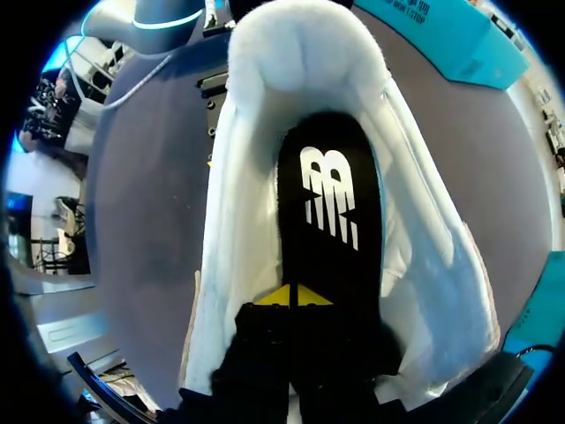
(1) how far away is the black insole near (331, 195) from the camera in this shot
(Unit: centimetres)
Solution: 9.9 centimetres
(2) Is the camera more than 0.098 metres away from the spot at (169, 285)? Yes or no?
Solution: yes
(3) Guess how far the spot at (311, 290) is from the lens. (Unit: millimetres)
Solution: 102 millimetres
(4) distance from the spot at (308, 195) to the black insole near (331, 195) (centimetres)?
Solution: 1.3 centimetres
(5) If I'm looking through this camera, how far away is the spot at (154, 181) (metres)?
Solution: 0.157 metres
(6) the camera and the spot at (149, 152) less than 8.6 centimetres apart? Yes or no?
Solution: no
